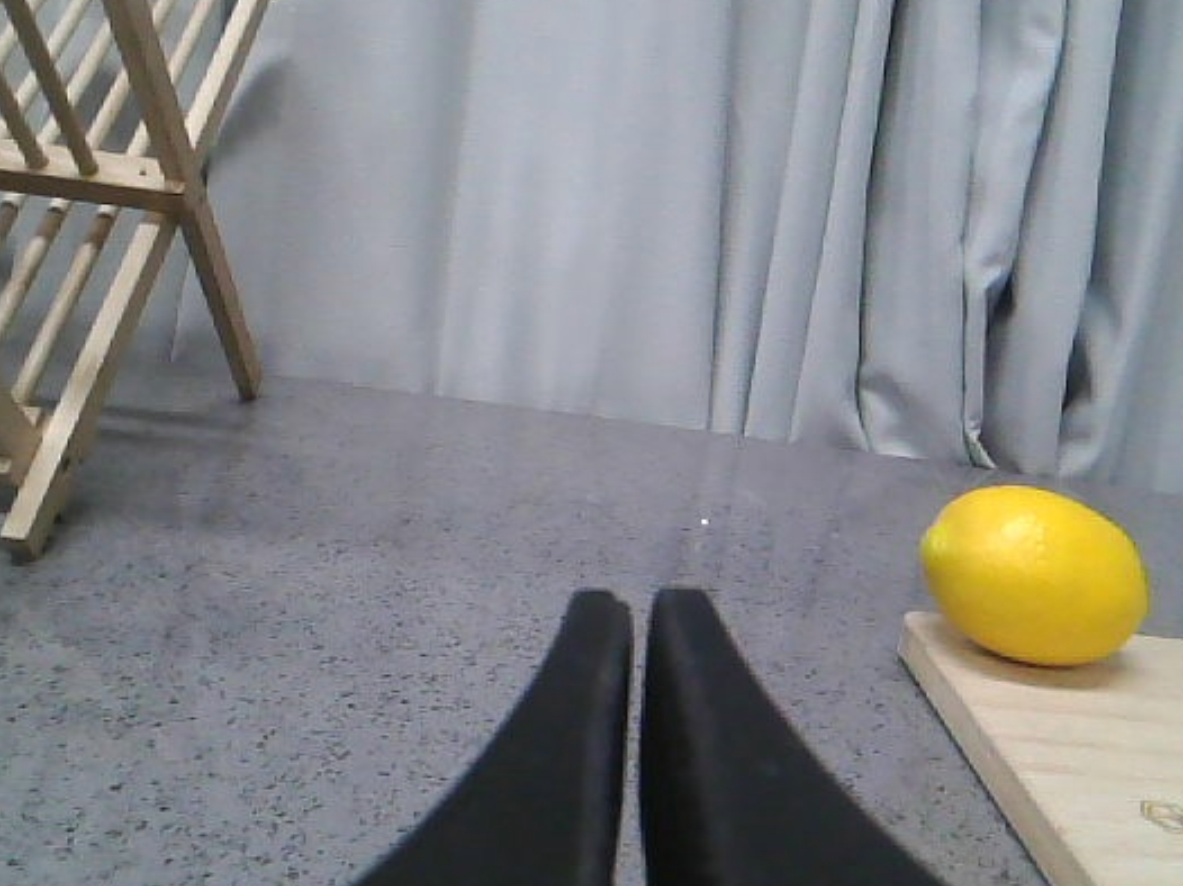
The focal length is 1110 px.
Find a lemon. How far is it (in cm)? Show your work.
Location: (1033, 572)
Edges: (997, 650), (1072, 499)
Span in pixels = sqrt((1072 - 997)^2 + (650 - 499)^2) = 169 px
True span: about 6.2 cm
Distance = focal length * true span / span in pixels = 1110 * 6.2 / 169 = 40.7 cm
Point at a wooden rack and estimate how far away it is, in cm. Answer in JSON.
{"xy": [93, 39], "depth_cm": 68.9}
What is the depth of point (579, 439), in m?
0.713
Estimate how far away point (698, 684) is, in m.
0.090
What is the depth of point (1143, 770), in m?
0.355
